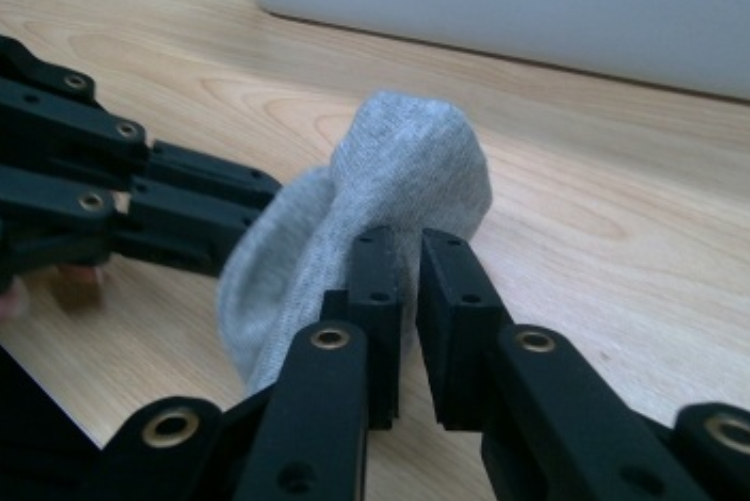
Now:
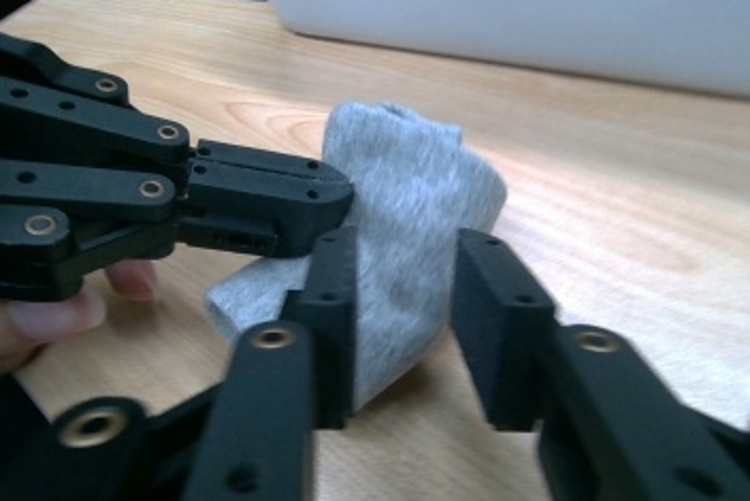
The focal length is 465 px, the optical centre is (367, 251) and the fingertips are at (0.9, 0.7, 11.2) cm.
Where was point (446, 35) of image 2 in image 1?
[415, 21]
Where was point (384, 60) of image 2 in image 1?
[357, 43]
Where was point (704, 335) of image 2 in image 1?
[632, 292]
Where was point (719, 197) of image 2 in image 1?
[650, 174]
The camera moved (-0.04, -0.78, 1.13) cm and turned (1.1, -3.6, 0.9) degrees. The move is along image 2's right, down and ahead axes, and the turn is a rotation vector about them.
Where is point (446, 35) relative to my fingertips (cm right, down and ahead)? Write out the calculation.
In image 1: (415, 21)
Lens distortion: small
Without the rotation = (415, 21) rotated by (-1.1, 3.6, -0.9) degrees = (441, 29)
Disparity in y = 29 - 35 = -6 px, too small to triangulate
Depth ≈ 19.2 cm
Right of the camera = (x - centre x) × depth / focal length = (446 - 367) × 19.2 / 465 = 3.3 cm
Down from the camera = (y - centre y) × depth / focal length = (35 - 251) × 19.2 / 465 = -8.9 cm
From the fingertips = (right, down, depth) - fingertips = (3.3, -8.9, 19.2) - (0.9, 0.7, 11.2) = (2.4, -9.6, 8.0) cm
Between the fingers? no
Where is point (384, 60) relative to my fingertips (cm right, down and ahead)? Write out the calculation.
In image 1: (357, 43)
Lens distortion: small
Without the rotation = (357, 43) rotated by (-1.1, 3.6, -0.9) degrees = (383, 53)
Disparity in y = 53 - 60 = -7 px, too small to triangulate
Depth ≈ 21.4 cm
Right of the camera = (x - centre x) × depth / focal length = (384 - 367) × 21.4 / 465 = 0.8 cm
Down from the camera = (y - centre y) × depth / focal length = (60 - 251) × 21.4 / 465 = -8.8 cm
From the fingertips = (right, down, depth) - fingertips = (0.8, -8.8, 21.4) - (0.9, 0.7, 11.2) = (-0.1, -9.5, 10.2) cm
Between the fingers? no
